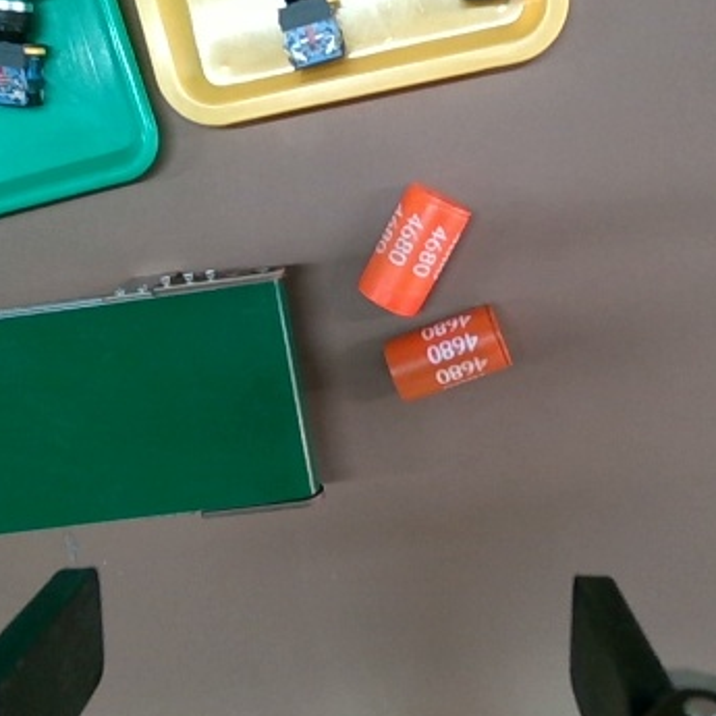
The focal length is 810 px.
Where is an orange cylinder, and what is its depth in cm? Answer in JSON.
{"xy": [459, 349], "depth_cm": 55.0}
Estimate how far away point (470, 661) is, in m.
0.646
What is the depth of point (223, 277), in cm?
55.5
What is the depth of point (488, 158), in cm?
54.7
